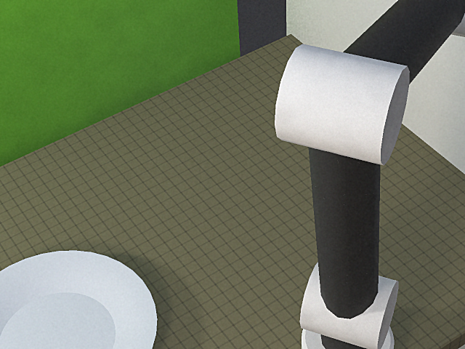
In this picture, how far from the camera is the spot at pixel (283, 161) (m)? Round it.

About 1.3 m.

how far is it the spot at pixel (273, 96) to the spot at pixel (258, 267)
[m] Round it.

About 0.3 m.

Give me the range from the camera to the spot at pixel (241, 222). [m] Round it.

About 1.2 m.

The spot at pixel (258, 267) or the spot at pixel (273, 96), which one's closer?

The spot at pixel (258, 267).

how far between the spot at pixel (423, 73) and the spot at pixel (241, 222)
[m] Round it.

About 0.3 m.

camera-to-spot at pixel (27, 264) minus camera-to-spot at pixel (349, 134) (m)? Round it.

About 0.5 m.

